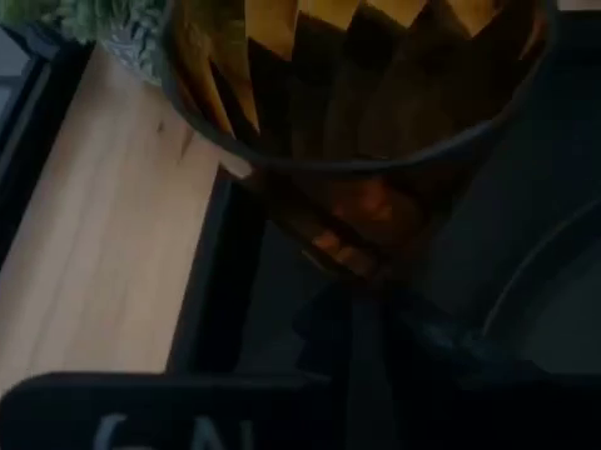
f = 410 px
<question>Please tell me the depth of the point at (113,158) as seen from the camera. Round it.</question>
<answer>0.23 metres</answer>
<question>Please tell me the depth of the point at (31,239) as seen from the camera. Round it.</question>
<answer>0.22 metres</answer>
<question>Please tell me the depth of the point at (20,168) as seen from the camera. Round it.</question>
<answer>0.23 metres</answer>
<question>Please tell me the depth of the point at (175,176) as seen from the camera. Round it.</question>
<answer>0.22 metres</answer>
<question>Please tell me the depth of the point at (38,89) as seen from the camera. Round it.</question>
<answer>0.24 metres</answer>
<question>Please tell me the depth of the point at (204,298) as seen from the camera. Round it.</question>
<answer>0.17 metres</answer>
